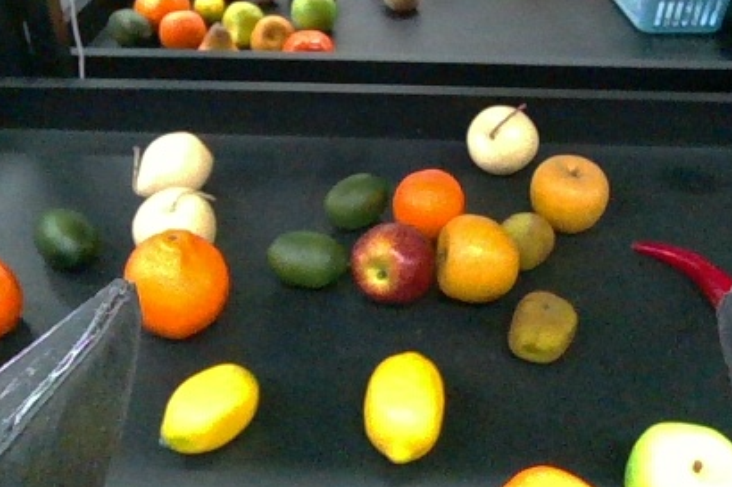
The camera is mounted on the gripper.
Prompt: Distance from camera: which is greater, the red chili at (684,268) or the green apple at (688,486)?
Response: It's the red chili.

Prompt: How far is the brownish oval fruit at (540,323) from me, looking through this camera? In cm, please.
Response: The brownish oval fruit at (540,323) sits about 63.5 centimeters away.

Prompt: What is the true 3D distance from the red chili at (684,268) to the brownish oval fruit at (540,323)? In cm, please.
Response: My estimate is 21.3 centimeters.

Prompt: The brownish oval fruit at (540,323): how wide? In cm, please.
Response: Best guess: 5.5 centimeters.

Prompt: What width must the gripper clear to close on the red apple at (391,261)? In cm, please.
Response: Somewhere near 8.0 centimeters.

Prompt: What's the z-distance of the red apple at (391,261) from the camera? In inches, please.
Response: Looks like 26.7 inches.

